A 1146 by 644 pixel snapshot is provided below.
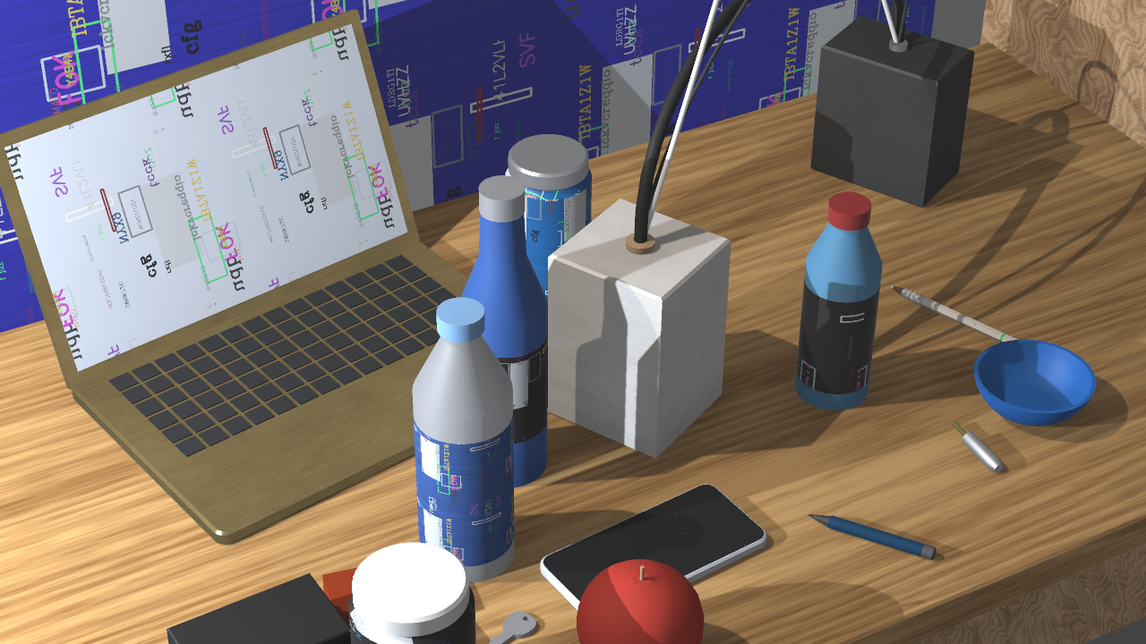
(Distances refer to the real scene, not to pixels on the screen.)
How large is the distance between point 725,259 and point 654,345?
3.47 inches

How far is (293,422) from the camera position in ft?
5.089

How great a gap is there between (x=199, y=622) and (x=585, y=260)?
0.370 meters

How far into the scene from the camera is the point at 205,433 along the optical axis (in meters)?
1.539

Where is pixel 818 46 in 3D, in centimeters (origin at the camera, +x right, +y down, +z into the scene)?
(23.7, -26.6, 208.1)

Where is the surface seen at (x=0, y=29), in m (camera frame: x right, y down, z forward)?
(-0.435, -0.222, 1.640)

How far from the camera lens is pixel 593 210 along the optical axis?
5.904 ft

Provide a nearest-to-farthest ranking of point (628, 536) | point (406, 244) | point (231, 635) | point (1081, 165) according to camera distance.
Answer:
1. point (231, 635)
2. point (628, 536)
3. point (406, 244)
4. point (1081, 165)

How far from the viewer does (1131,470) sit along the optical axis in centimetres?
153.4

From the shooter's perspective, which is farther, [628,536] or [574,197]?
[574,197]

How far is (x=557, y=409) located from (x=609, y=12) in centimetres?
49.5

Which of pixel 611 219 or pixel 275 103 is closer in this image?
pixel 611 219

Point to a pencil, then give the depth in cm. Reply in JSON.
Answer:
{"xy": [953, 315], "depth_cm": 167.4}

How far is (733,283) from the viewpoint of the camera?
171.6 cm

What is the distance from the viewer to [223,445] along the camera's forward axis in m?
1.529

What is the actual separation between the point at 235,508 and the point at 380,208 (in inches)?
13.13

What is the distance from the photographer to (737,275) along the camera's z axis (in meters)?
1.726

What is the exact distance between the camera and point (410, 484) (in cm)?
151.6

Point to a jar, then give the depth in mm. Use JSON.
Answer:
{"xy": [412, 597], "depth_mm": 1259}
